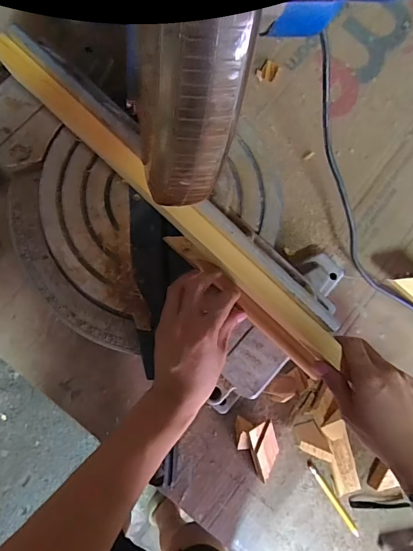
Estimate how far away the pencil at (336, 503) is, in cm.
52.2
